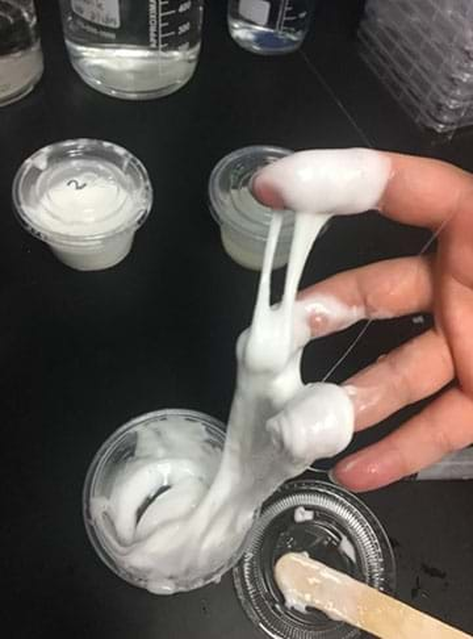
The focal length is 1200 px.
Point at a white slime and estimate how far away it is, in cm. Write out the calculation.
Position in the image: (255, 413)
Endpoints: (157, 591), (365, 153)
Apparent size = sqrt((365 - 157)**2 + (591 - 153)**2) = 485 px
True size ~ 16.9 cm
Distance = focal length * true size / apparent size = 1200 * 16.9 / 485 = 41.8 cm
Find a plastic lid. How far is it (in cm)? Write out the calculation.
Position in the image: (82, 192)
Endpoints: (13, 195), (150, 188)
Apparent size = sqrt((150 - 13)**2 + (195 - 188)**2) = 137 px
True size ~ 5.6 cm
Distance = focal length * true size / apparent size = 1200 * 5.6 / 137 = 49.1 cm
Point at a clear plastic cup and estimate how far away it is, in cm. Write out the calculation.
Position in the image: (113, 470)
Endpoints: (142, 587), (145, 414)
Apparent size = sqrt((145 - 142)**2 + (587 - 414)**2) = 173 px
True size ~ 6.4 cm
Distance = focal length * true size / apparent size = 1200 * 6.4 / 173 = 44.4 cm
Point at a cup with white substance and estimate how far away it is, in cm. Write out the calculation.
Position in the image: (157, 501)
Endpoints: (154, 593), (159, 410)
Apparent size = sqrt((159 - 154)**2 + (593 - 410)**2) = 183 px
True size ~ 6.8 cm
Distance = focal length * true size / apparent size = 1200 * 6.8 / 183 = 44.6 cm
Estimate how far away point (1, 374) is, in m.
0.47
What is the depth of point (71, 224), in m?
0.48
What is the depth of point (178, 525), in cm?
44.1
